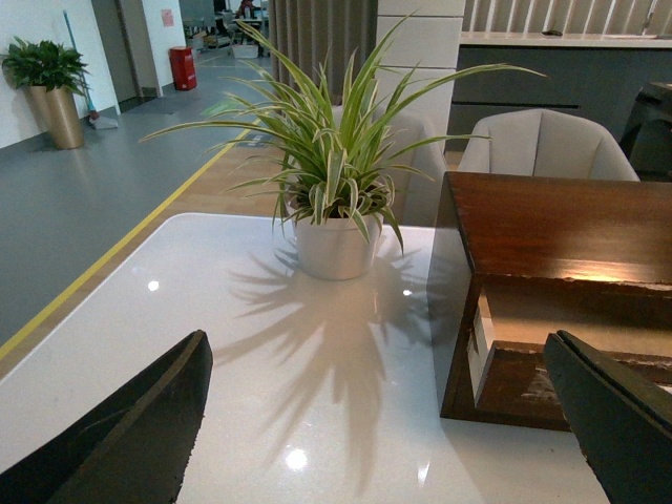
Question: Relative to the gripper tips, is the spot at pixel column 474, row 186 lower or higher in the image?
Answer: Higher.

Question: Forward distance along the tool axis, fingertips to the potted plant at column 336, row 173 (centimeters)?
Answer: 41.0 centimeters.

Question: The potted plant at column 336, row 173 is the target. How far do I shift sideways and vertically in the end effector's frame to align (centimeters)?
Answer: 0.7 centimeters to the left, then 9.5 centimeters down.

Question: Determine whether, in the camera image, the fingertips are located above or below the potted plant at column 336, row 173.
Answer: Below.

